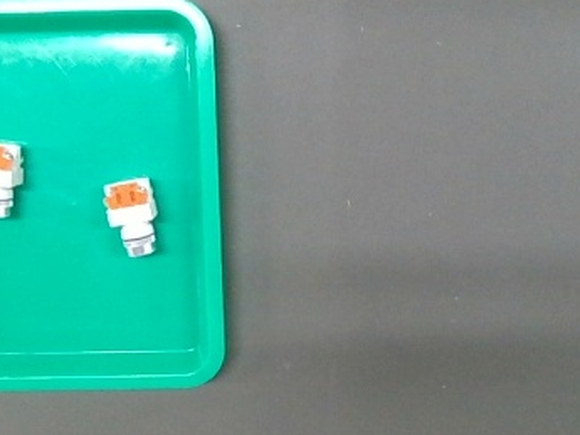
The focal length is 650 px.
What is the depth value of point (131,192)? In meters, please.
Approximately 0.54 meters
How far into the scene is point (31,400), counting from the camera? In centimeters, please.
Approximately 60 centimeters
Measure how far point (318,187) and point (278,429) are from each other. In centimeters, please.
Approximately 23 centimeters
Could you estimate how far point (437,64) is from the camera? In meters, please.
Approximately 0.56 meters
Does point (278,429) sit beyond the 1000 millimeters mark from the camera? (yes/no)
No
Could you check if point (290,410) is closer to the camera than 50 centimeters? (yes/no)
No
